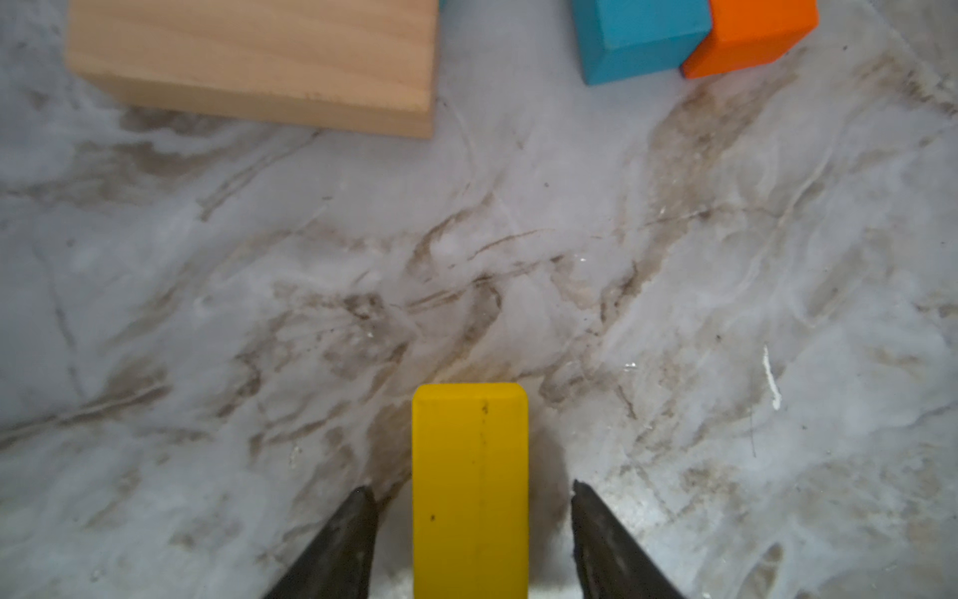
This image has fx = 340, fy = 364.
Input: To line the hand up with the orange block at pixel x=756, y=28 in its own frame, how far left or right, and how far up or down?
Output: Right: 7.3 centimeters; up: 11.0 centimeters
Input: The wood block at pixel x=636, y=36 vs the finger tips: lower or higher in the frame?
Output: Higher
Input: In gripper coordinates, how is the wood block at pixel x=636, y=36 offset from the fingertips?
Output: Right: 4.2 centimeters; up: 10.8 centimeters; forward: 4.4 centimeters
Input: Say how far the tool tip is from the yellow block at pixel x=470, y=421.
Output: 3.1 centimeters
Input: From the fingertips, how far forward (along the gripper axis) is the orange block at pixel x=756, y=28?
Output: 4.6 centimeters
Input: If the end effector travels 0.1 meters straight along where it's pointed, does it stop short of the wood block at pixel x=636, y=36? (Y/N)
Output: N
